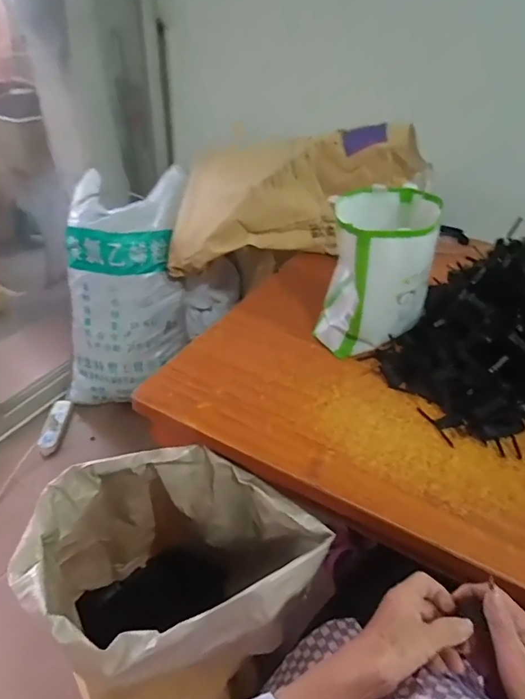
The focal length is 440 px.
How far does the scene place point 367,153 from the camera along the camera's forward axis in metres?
0.927

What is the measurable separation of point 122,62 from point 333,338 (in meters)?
1.215

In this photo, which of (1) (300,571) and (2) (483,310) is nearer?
(1) (300,571)

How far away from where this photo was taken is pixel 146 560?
0.892m

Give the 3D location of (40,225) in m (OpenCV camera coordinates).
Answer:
(-0.869, -0.484, 1.754)

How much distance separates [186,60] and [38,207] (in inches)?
30.25

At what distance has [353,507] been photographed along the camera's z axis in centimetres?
55.6

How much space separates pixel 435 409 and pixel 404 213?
1.168 ft

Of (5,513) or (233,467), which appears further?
(5,513)

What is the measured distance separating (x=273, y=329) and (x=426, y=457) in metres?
0.359

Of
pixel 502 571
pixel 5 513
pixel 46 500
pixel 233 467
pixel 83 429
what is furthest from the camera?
pixel 83 429

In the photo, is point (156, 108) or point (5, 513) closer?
point (5, 513)

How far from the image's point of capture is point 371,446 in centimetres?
63.2

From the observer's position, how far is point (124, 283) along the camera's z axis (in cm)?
124.8

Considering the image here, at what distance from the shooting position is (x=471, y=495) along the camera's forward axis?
0.572m

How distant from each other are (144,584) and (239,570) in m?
0.195

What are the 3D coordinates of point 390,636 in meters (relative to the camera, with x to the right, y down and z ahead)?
(0.114, 0.254, 0.377)

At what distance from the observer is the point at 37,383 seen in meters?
1.459

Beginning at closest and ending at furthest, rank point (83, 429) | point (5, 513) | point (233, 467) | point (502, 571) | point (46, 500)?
point (502, 571)
point (46, 500)
point (233, 467)
point (5, 513)
point (83, 429)

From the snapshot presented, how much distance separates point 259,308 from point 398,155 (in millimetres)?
417

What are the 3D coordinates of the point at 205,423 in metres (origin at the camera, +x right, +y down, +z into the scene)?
(-0.084, 0.111, 0.647)

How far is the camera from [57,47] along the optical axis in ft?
4.460

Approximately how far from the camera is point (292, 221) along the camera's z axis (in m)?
1.043
